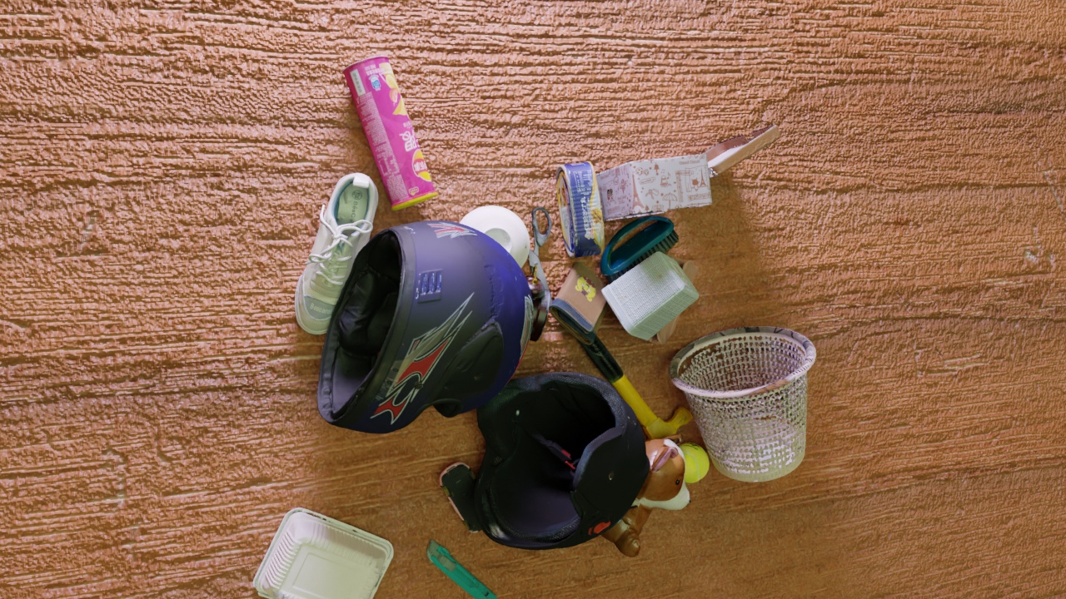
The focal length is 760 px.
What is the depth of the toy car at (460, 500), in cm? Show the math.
Opposite edges: (445, 467), (481, 528)
Real span ≈ 10.8 cm
Apparent span = sqrt((481 - 445)^2 + (528 - 467)^2) = 71 px
Distance = focal length * real span / apparent span = 760 * 10.8 / 71 = 115.6 cm
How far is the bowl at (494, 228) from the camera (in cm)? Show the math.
Opposite edges: (465, 214), (527, 260)
Real span ≈ 11.6 cm
Apparent span = sqrt((527 - 465)^2 + (260 - 214)^2) = 77 px
Distance = focal length * real span / apparent span = 760 * 11.6 / 77 = 114.5 cm
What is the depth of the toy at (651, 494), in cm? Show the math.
Opposite edges: (675, 437), (621, 553)
Real span ≈ 20.2 cm
Apparent span = sqrt((675 - 621)^2 + (553 - 437)^2) = 128 px
Distance = focal length * real span / apparent span = 760 * 20.2 / 128 = 119.9 cm
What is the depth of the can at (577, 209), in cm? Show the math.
Opposite edges: (573, 163), (587, 256)
Real span ≈ 14.7 cm
Apparent span = sqrt((587 - 573)^2 + (256 - 163)^2) = 94 px
Distance = focal length * real span / apparent span = 760 * 14.7 / 94 = 118.9 cm
